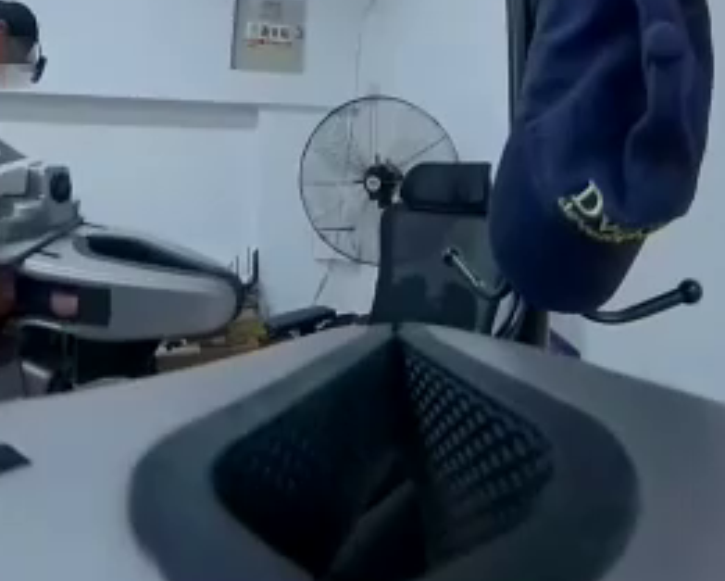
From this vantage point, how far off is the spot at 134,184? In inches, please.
around 87.1 in

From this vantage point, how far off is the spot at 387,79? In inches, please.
around 88.8 in

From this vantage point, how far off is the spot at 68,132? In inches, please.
around 77.9 in

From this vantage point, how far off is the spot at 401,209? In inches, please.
around 57.1 in

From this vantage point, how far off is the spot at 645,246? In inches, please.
around 42.8 in

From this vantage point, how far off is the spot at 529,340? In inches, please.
around 13.7 in

